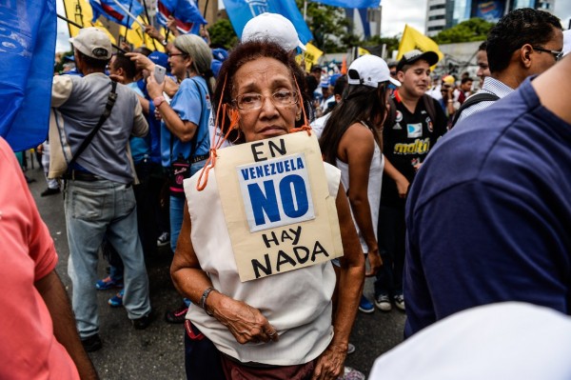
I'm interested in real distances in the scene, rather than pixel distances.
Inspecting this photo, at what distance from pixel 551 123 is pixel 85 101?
2.70m

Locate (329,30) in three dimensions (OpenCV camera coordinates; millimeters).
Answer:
(4671, -16874, 40812)

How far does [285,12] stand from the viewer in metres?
4.07

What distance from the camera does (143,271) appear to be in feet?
10.1

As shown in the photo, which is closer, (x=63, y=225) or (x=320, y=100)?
(x=63, y=225)

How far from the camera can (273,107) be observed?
146cm

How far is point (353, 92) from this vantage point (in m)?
2.71

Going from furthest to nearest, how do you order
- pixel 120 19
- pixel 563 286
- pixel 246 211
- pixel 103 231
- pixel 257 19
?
pixel 120 19
pixel 103 231
pixel 257 19
pixel 246 211
pixel 563 286

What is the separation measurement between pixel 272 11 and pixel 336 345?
11.5 ft

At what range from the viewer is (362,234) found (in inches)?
105

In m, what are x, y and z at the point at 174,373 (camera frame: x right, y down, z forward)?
(-0.75, 1.23, 2.60)

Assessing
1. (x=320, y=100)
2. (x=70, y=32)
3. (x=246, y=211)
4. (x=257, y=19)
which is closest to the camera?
(x=246, y=211)

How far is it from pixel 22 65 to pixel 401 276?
10.3ft

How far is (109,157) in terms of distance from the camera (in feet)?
9.24

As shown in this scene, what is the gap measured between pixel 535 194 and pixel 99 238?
9.31 ft

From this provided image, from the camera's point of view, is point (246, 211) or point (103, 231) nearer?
point (246, 211)

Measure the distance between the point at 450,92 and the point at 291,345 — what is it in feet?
34.8

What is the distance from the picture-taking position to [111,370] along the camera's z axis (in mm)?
2637

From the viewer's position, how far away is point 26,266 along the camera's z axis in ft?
3.00

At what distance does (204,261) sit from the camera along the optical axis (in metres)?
1.42

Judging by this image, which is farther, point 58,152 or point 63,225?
point 63,225

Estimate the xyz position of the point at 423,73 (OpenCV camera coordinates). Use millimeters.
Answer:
(1198, -1012, 3369)

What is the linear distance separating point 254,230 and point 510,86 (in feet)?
5.90
